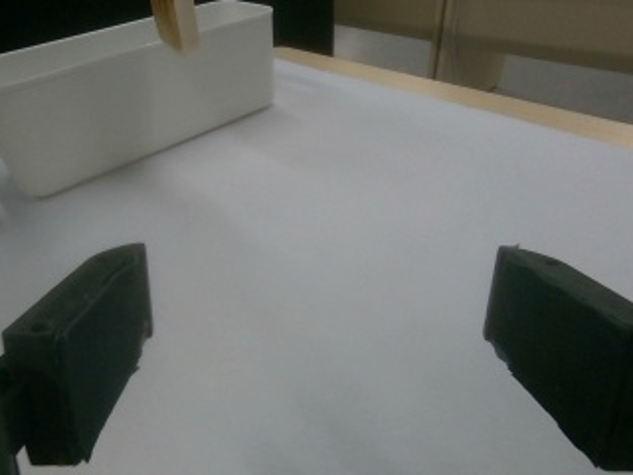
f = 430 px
Looking through the camera, pixel x=626, y=141 is about 0.42 m away.
The Euclidean distance from pixel x=252, y=426 to pixel x=242, y=129 measures 0.30 m.
Pixel x=368, y=382 has a depth from the camera of 0.21 m.
The estimated depth of pixel x=578, y=165 from the camera is 0.35 m.
Seen from the camera, pixel x=560, y=153 lies at a depth of 0.36 m.
